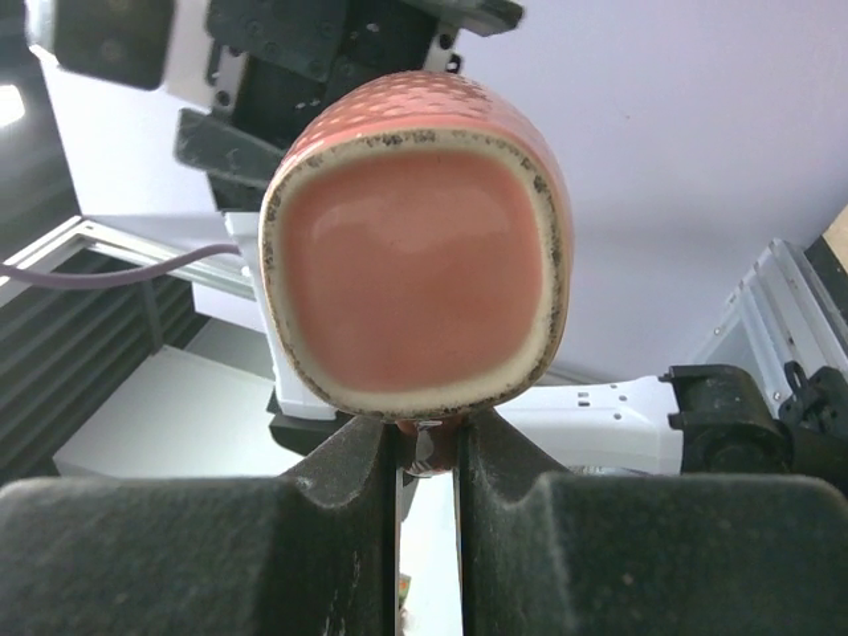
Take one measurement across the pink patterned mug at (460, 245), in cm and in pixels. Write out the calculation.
Real size ≈ 4.8 cm
Edges: (261, 245), (571, 245)
Size in the image = 571 − 261 = 310 px
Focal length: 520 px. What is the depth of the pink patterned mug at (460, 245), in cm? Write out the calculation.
Depth = focal length × real size ÷ size in the image = 520 × 4.8 ÷ 310 = 8.1 cm
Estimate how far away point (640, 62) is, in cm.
50.0
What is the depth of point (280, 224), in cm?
7.9
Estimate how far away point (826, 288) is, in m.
0.501
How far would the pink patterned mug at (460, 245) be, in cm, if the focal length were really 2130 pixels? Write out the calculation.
Depth = focal length × real size ÷ size in the image = 2130 × 4.8 ÷ 310 = 33.0 cm
